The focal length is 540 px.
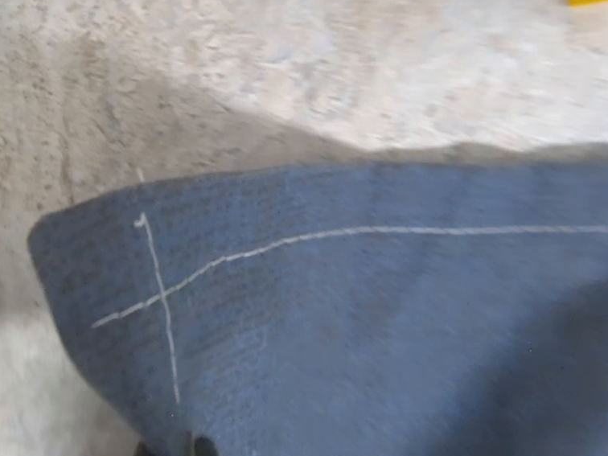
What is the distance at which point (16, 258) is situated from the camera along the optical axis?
0.352ft

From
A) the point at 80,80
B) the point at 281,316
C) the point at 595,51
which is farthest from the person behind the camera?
the point at 595,51

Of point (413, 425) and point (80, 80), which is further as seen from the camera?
point (413, 425)

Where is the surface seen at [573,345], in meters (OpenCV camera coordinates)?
(0.061, 0.024, 0.151)

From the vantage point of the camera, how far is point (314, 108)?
12.4 centimetres

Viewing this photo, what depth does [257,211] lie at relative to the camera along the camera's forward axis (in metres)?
0.12

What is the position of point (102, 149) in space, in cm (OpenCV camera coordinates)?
(-4.3, -1.6, 10.9)

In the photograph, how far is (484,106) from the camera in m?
0.14

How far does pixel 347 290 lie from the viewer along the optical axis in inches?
5.19

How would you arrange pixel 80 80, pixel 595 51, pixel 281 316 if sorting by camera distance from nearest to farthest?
pixel 80 80
pixel 281 316
pixel 595 51

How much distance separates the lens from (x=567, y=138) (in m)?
0.15

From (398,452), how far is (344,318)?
3.3 centimetres

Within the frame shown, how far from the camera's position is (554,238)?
0.15 meters

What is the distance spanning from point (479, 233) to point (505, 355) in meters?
0.03

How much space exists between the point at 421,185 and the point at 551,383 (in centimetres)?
5.3

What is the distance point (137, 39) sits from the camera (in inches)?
4.18

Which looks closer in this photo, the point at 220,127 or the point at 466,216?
the point at 220,127

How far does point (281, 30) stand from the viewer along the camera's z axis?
11.7 cm

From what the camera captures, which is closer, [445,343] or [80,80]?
[80,80]

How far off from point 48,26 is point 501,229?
4.48 inches

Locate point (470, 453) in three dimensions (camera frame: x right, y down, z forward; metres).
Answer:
(0.036, 0.047, 0.146)

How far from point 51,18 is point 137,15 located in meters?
0.02
